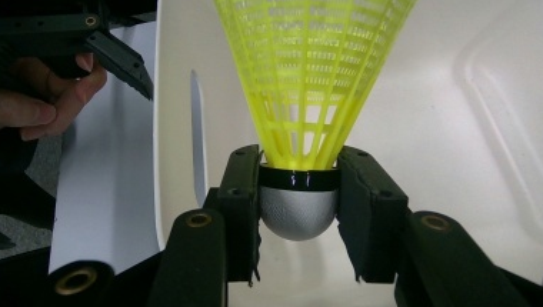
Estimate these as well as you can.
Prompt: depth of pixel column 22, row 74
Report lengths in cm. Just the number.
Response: 19.5

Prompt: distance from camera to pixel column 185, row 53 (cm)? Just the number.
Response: 16.7

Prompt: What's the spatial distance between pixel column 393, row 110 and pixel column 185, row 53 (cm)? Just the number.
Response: 18.6

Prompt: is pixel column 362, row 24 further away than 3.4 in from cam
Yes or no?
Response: no

